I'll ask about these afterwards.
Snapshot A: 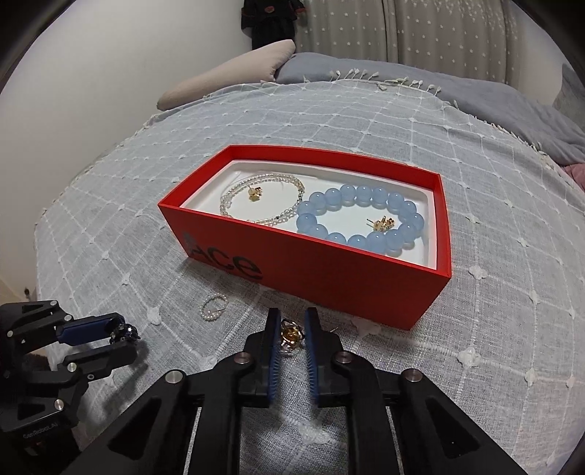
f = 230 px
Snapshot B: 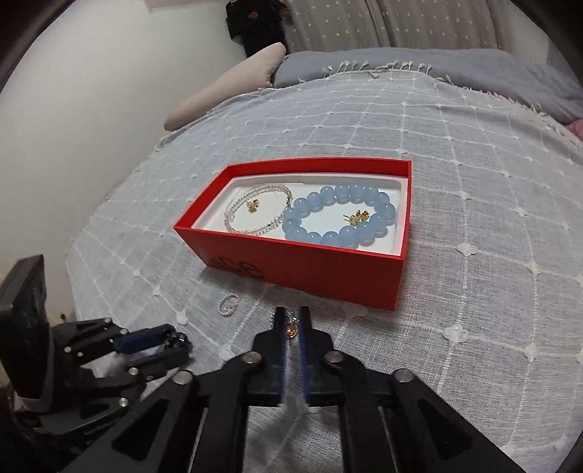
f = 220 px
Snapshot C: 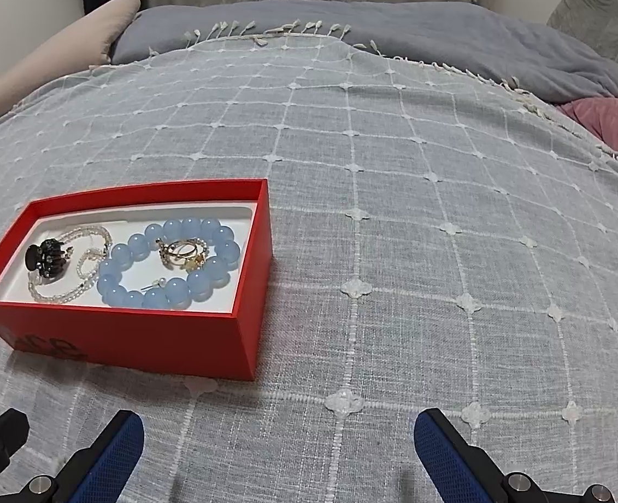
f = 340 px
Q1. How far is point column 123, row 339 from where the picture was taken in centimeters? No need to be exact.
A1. 13 centimetres

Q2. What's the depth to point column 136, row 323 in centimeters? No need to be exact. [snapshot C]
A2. 12 centimetres

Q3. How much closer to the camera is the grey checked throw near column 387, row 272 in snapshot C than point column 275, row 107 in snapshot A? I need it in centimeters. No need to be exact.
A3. 23 centimetres

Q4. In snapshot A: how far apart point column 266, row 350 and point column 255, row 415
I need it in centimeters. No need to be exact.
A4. 5 centimetres

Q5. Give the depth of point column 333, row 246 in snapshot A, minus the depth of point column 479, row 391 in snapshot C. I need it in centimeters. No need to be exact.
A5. -6 centimetres

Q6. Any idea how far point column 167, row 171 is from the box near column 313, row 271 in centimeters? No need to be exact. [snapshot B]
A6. 53 centimetres

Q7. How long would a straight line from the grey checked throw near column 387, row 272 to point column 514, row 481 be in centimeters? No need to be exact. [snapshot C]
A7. 15 centimetres

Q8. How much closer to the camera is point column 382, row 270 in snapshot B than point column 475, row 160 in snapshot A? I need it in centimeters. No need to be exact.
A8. 13 centimetres

